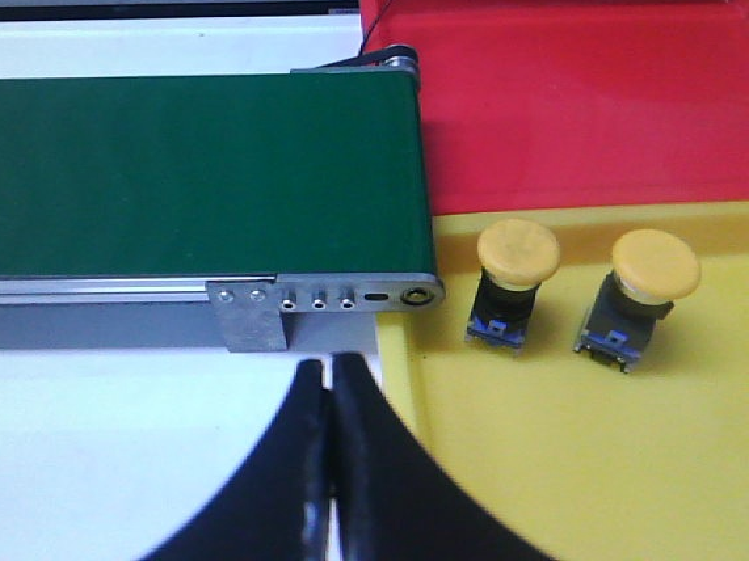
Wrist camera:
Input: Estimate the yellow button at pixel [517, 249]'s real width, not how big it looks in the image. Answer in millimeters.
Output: 37
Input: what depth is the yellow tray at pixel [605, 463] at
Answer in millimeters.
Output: 314
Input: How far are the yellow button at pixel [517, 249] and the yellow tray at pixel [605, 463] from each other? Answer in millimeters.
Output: 113
